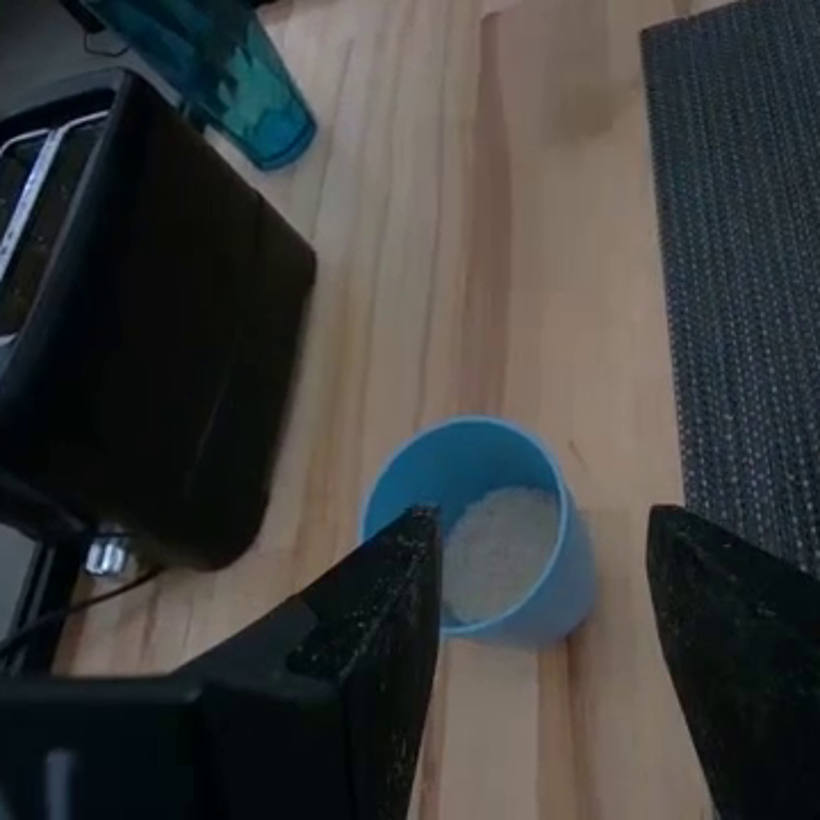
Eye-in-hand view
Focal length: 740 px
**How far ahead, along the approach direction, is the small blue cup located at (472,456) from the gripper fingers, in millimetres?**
175 mm in the pointing direction.

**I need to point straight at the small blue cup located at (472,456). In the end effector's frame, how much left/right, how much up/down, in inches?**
Move the gripper 0.7 in to the left and 2.3 in down.

